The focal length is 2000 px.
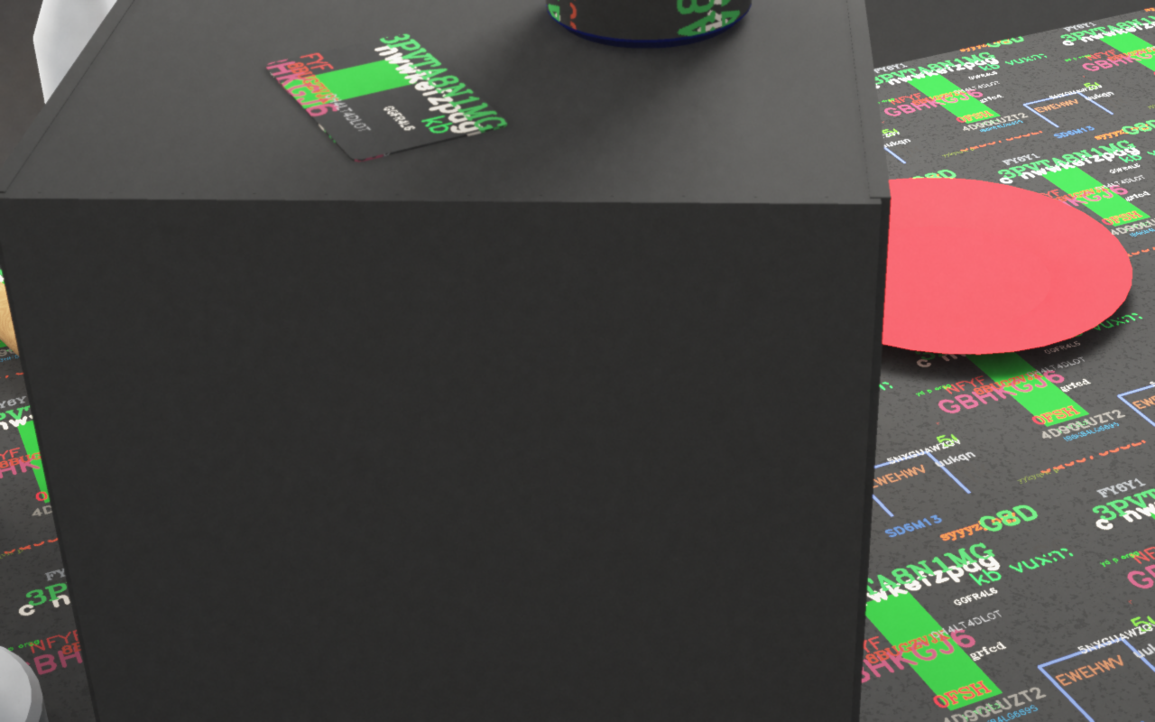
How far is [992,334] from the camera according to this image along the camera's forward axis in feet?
3.690

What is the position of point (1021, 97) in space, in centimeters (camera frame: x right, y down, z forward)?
(31.4, -18.7, 141.3)

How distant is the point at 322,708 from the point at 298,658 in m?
0.024

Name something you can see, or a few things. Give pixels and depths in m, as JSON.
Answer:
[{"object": "plate", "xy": [994, 268], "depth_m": 1.201}]

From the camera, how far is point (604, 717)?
0.708 metres

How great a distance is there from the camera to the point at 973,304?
1166 mm

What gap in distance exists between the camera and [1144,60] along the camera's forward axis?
1.461 meters

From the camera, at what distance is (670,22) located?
2.248 feet

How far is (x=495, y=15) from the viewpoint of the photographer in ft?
2.373

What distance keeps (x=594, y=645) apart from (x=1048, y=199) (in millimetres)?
662

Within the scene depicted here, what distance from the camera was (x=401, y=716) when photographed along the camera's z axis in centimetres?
71.4

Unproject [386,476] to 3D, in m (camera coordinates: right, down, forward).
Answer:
(-0.063, 0.038, 0.658)

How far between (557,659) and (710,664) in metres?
0.053

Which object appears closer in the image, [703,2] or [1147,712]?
[703,2]

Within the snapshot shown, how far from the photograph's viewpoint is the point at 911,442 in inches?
41.56

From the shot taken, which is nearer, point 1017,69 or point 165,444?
point 165,444

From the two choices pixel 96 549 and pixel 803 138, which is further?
pixel 96 549

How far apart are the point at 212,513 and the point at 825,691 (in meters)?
0.219
